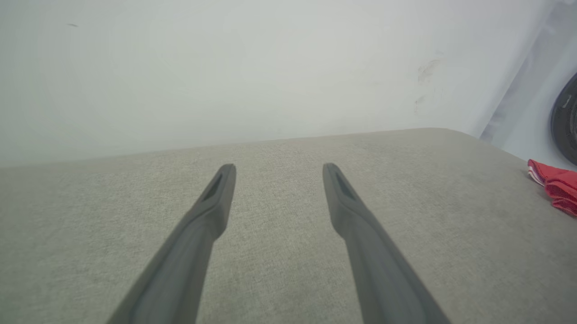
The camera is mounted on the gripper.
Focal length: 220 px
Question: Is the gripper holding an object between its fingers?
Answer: No, it is not.

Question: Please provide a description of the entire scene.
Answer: Two dark gripper fingers extend from the bottom of the view over a largely empty, plain grey-beige surface, with a pale wall behind it. At the right edge, a red, crumpled item with a white patch lies on the surface, and part of a round black object is visible above it.

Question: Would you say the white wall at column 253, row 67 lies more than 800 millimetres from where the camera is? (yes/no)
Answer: no

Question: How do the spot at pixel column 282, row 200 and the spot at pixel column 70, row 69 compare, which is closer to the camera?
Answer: the spot at pixel column 282, row 200

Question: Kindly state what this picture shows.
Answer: The picture shows an open two-fingered gripper above a mostly bare greyish surface in front of a pale wall, with a red item and part of a black rounded object at the right edge.

